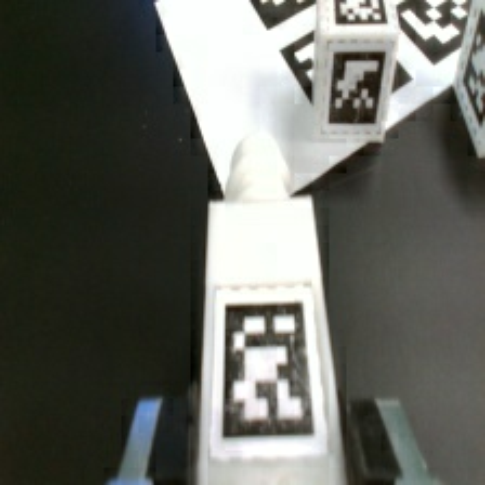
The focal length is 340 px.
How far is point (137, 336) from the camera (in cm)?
12.2
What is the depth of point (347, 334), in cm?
11.6
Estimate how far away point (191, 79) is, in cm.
18.3
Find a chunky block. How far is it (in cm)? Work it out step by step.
Position in the image: (356, 42)
Opposite edges: (317, 68), (393, 71)
Span in the image = sqrt((393 - 317)^2 + (71 - 68)^2) = 76 px
True span ≈ 3.0 cm
Distance = focal length * true span / span in the image = 340 * 3.0 / 76 = 13.4 cm
